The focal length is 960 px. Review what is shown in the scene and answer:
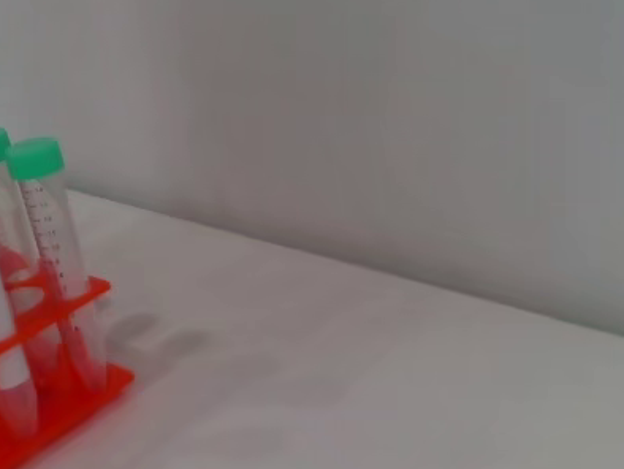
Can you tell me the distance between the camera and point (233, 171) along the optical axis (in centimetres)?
54.2

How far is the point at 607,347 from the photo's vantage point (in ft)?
1.38

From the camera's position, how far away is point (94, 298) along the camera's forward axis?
396 mm

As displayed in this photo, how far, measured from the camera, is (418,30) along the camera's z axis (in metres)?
0.42

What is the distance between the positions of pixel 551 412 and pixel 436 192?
0.12 m

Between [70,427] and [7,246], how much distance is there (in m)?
0.08

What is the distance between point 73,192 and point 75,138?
0.138 ft

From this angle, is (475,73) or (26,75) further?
(26,75)

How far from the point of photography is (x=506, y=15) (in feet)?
1.30

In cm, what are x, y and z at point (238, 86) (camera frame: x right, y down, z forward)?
(-3.9, -7.9, 50.8)

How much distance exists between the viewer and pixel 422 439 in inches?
15.01

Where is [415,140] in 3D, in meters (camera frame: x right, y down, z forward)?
(0.049, -0.045, 0.454)

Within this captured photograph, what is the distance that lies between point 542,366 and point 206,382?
0.481 ft

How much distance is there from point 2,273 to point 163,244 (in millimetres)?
190

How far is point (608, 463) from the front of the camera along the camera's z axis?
1.176 feet

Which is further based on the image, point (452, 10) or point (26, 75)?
point (26, 75)

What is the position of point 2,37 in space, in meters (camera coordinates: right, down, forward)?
(-0.200, -0.128, 0.617)

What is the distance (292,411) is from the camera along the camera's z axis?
1.336 ft

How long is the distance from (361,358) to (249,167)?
0.483 feet

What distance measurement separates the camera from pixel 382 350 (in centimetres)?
43.9

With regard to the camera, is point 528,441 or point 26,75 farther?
point 26,75
